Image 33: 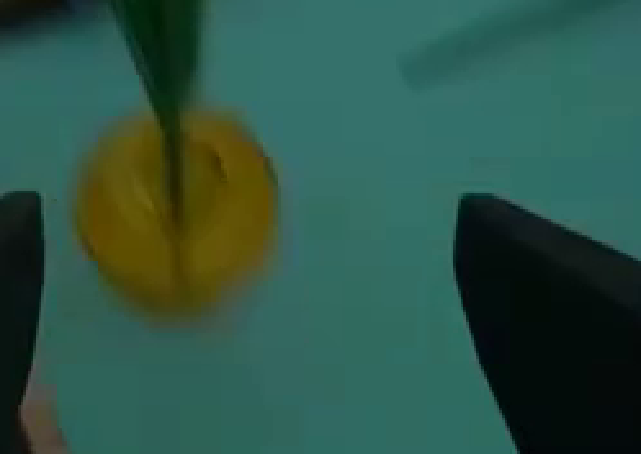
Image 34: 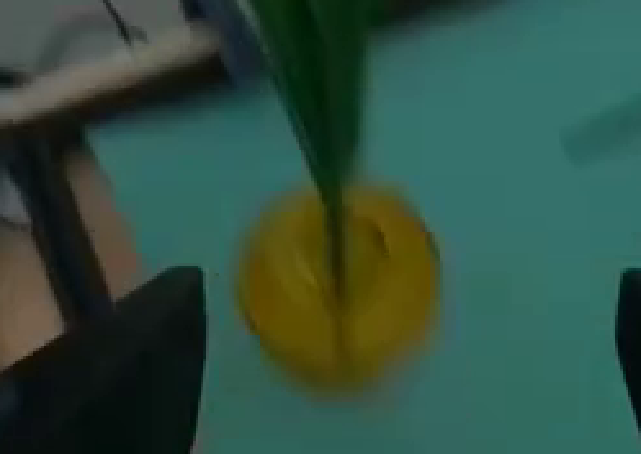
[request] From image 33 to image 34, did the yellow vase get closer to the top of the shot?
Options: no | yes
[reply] no
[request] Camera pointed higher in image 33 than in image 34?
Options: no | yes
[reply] no
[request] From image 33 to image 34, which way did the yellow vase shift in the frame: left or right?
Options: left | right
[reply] right
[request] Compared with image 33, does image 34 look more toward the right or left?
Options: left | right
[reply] left
